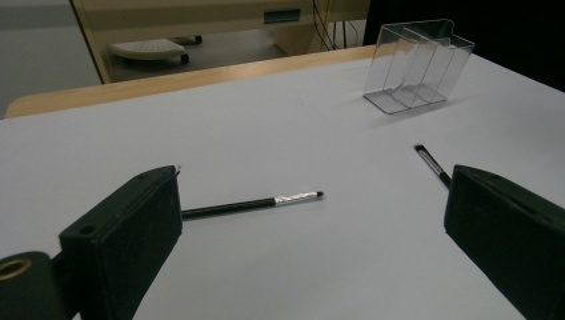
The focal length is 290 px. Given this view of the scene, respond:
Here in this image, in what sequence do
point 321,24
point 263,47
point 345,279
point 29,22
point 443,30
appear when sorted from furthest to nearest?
point 263,47 → point 321,24 → point 29,22 → point 443,30 → point 345,279

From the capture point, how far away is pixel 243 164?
304mm

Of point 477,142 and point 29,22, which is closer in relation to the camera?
point 477,142

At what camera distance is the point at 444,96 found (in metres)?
0.433

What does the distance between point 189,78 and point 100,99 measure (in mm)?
135

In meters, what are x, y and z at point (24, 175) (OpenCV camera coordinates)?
(-0.244, 0.014, 0.271)

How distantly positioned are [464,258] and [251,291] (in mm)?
176

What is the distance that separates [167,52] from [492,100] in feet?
5.613

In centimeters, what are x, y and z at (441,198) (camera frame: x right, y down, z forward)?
(15.9, 3.8, 28.7)

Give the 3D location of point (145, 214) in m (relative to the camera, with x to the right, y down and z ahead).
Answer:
(-0.035, 0.014, 0.073)

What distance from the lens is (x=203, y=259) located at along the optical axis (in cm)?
22.2

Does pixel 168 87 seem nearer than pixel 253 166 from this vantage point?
No

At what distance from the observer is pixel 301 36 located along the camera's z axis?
1836 millimetres

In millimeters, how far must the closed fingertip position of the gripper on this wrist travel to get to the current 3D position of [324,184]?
180

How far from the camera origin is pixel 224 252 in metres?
0.227

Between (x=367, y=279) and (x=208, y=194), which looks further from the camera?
(x=208, y=194)

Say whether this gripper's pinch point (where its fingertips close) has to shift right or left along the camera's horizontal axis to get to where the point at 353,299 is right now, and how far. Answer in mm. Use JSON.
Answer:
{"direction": "right", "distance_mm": 41}

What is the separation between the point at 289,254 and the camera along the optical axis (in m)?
0.231

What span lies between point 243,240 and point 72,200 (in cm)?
15.7

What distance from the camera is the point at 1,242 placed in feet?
0.722

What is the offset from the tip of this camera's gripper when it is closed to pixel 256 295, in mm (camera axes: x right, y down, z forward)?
(-28, 88, 91)

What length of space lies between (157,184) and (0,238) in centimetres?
23.9

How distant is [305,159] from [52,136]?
279mm

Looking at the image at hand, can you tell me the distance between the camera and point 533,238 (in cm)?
6.4

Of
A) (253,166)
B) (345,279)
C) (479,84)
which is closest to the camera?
(345,279)

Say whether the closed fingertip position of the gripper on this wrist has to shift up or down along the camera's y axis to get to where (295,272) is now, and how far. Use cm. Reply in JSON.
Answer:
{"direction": "down", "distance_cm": 7.8}

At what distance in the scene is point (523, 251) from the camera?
6.7 cm
